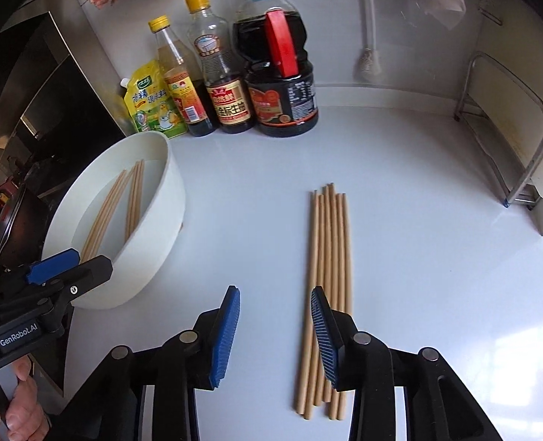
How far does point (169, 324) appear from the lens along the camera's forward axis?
0.22 meters

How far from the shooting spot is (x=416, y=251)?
8.14 inches

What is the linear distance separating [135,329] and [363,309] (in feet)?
0.84

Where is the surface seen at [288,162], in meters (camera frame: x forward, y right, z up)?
(0.311, 0.024, 0.080)

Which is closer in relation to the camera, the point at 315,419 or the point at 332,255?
the point at 315,419

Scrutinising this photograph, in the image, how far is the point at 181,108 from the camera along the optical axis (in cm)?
34.5

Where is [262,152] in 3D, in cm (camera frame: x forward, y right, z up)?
(33.5, -1.3, 10.2)

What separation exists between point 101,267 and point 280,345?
0.532ft

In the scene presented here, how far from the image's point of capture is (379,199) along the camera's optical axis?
0.822 ft

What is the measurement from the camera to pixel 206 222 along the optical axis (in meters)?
0.28

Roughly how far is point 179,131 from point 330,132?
0.29m

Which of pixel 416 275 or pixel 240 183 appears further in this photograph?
pixel 240 183

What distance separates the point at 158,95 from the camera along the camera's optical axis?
0.37 m

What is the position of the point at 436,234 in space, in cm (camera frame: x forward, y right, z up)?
(21.0, 18.4, -1.2)

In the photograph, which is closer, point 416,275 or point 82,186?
point 416,275

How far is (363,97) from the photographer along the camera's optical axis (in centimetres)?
34.8

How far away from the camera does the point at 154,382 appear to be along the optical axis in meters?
0.06

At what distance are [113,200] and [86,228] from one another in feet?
0.25

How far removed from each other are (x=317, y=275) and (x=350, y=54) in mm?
351

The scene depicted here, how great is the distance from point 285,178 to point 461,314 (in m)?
0.26

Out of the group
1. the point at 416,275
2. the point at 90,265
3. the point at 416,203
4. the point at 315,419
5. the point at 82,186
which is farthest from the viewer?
the point at 82,186

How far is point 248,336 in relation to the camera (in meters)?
0.20

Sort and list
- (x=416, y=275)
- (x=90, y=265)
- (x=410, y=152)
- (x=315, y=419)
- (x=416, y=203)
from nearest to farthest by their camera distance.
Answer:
(x=90, y=265) < (x=315, y=419) < (x=416, y=275) < (x=416, y=203) < (x=410, y=152)
